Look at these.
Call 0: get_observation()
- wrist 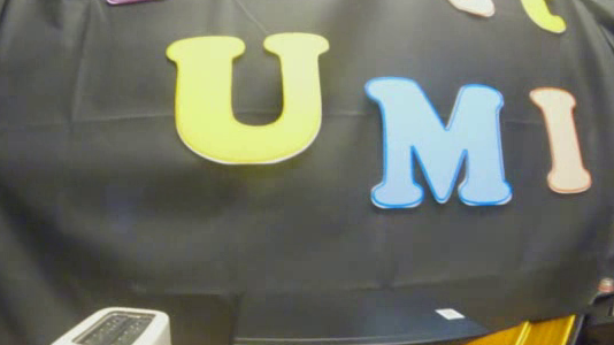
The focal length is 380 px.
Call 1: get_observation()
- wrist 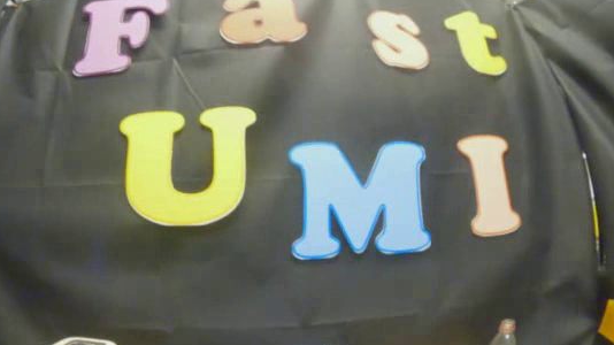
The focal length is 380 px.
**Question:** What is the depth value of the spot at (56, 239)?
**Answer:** About 73.4 cm.

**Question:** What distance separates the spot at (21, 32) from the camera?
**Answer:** About 91.6 cm.

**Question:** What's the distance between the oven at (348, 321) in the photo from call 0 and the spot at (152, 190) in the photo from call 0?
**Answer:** About 44.8 cm.

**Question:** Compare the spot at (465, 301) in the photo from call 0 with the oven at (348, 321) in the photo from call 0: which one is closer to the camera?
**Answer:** The oven at (348, 321) in the photo from call 0.

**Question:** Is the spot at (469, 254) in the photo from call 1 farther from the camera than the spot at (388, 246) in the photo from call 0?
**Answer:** Yep.

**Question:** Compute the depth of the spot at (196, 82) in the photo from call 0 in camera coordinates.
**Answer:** About 70.6 cm.

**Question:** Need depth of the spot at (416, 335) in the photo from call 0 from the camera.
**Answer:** About 37.7 cm.

